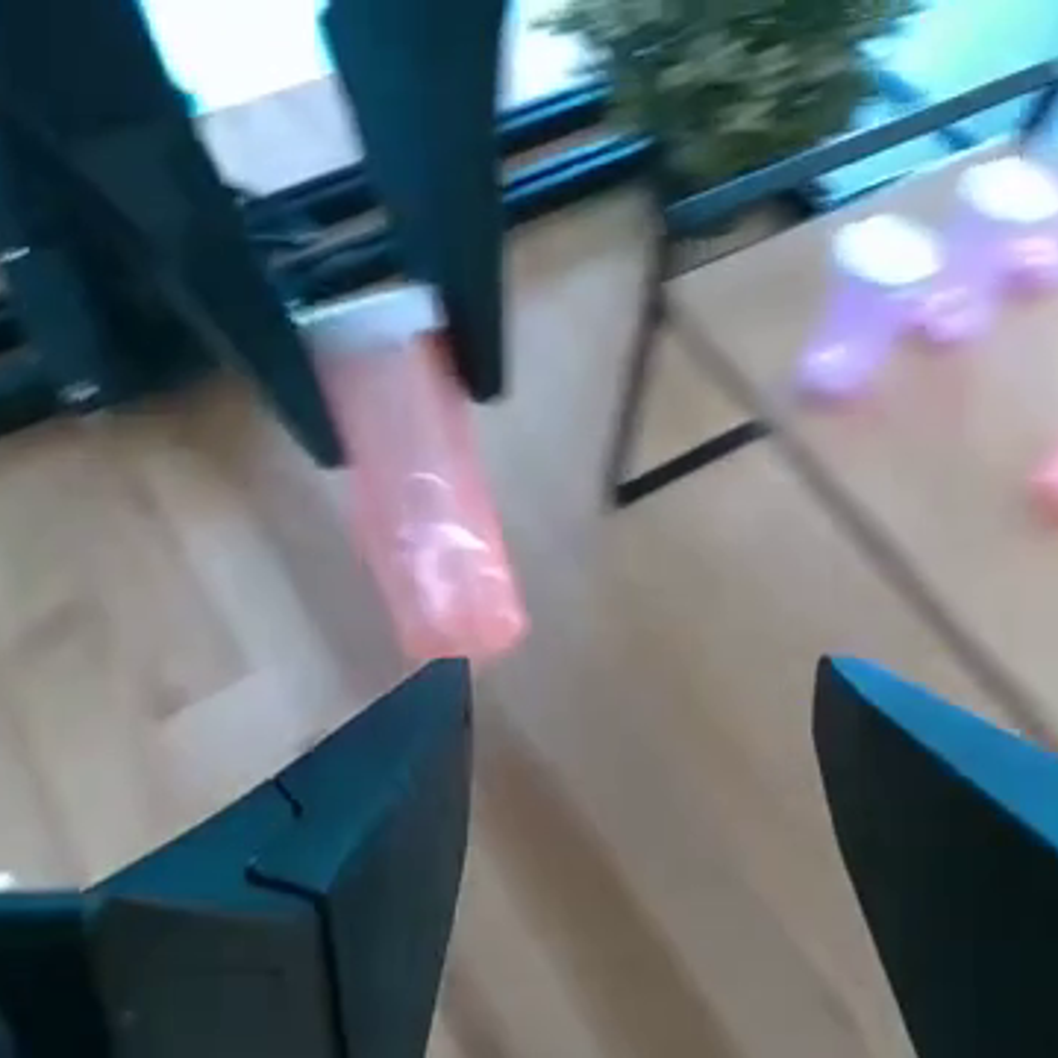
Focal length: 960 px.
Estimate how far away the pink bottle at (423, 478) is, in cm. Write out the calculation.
Actual span: about 2.3 cm
Endpoints: (353, 498), (477, 463)
Apparent span = sqrt((477 - 353)^2 + (498 - 463)^2) = 129 px
Depth = focal length * actual span / apparent span = 960 * 2.3 / 129 = 17.1 cm
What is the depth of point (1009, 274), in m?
0.362
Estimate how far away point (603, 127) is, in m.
0.608
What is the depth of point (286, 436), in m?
0.482
